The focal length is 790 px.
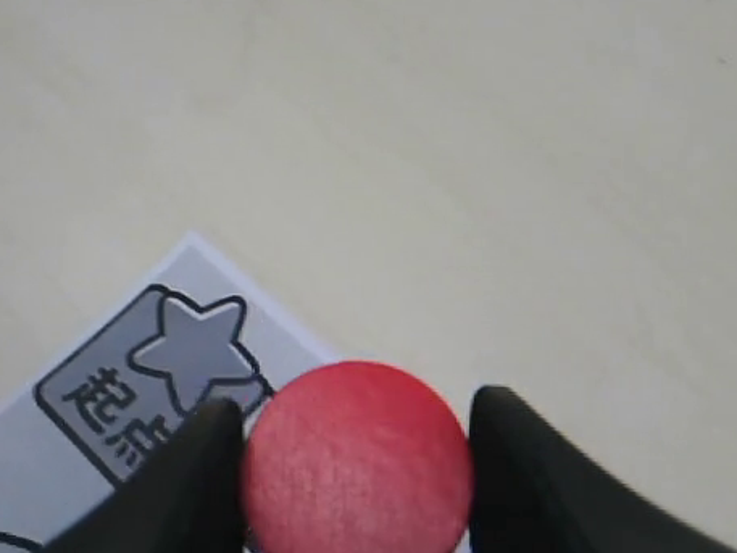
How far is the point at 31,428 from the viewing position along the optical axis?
228 millimetres

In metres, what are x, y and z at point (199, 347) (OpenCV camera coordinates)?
(-0.052, 0.022, 0.240)

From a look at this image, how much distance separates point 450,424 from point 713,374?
0.152 meters

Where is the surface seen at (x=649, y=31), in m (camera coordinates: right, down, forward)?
(0.102, -0.089, 0.296)

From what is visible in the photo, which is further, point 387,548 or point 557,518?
point 387,548

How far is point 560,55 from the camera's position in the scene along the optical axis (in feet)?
0.954

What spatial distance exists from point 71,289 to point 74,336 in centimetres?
1.6

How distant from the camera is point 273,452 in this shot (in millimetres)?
117

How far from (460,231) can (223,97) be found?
0.317 feet

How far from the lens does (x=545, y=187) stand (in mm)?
268

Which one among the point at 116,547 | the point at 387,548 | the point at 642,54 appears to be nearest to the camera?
the point at 116,547

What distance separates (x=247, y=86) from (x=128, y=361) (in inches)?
4.24

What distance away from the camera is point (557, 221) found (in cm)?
26.2

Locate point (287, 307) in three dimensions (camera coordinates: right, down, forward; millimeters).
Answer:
(-25, 10, 247)

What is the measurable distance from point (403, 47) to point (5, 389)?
7.00 inches

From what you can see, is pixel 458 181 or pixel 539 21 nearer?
pixel 458 181

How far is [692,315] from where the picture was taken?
0.821ft

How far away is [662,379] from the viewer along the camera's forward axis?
0.792ft

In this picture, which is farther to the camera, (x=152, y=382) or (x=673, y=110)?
(x=673, y=110)

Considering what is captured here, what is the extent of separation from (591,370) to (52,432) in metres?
0.159

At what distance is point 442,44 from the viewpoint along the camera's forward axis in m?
0.292

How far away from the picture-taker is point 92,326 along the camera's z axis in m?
0.242

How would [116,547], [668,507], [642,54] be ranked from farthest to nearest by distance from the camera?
[642,54]
[668,507]
[116,547]
